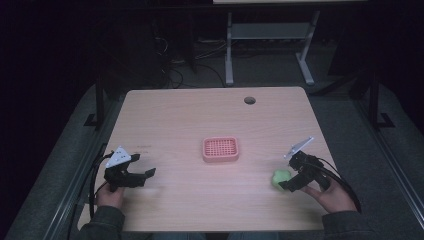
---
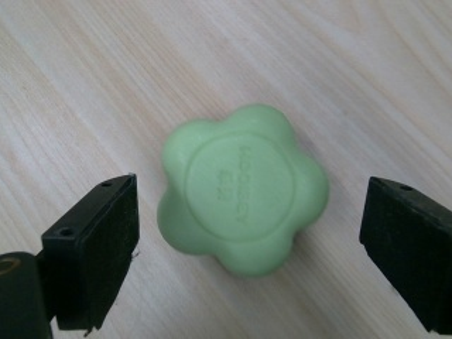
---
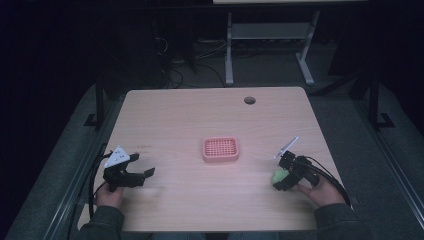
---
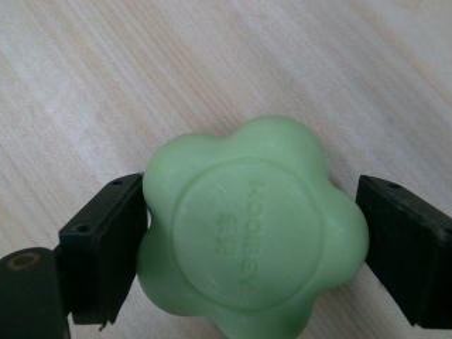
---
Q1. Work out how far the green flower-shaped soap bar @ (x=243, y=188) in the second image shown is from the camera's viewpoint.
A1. 10.8 cm

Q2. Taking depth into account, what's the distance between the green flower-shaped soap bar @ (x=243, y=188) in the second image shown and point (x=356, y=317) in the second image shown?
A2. 8.7 cm

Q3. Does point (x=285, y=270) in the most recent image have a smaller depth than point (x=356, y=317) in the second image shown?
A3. yes

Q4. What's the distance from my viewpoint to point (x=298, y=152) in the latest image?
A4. 7.2 cm

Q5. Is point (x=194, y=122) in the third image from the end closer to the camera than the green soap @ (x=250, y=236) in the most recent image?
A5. no

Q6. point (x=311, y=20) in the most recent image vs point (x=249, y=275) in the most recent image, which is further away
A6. point (x=311, y=20) in the most recent image

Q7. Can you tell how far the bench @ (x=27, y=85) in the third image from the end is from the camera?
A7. 15.0 cm

